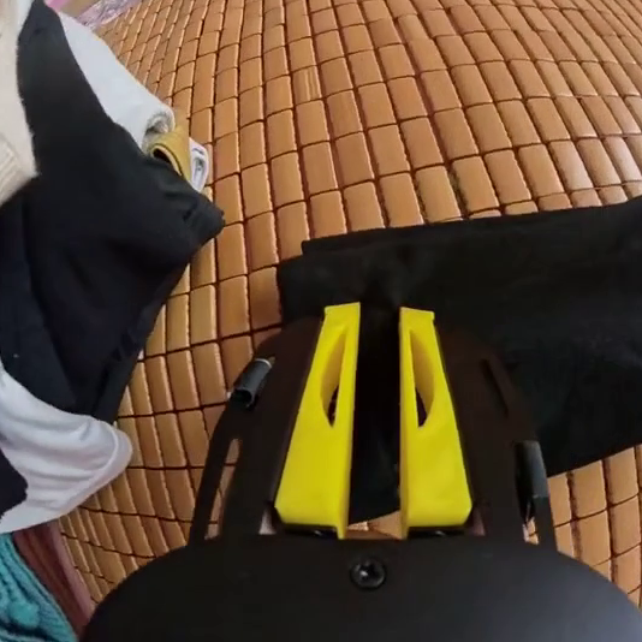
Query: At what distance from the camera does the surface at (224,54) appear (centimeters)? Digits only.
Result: 28.3
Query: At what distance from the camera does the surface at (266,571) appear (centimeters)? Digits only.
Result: 4.9
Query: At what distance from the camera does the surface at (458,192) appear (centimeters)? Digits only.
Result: 20.4
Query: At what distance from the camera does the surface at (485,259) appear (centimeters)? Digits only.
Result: 18.6
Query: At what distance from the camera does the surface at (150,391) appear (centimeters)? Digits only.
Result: 25.4
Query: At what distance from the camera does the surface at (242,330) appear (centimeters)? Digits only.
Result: 23.3
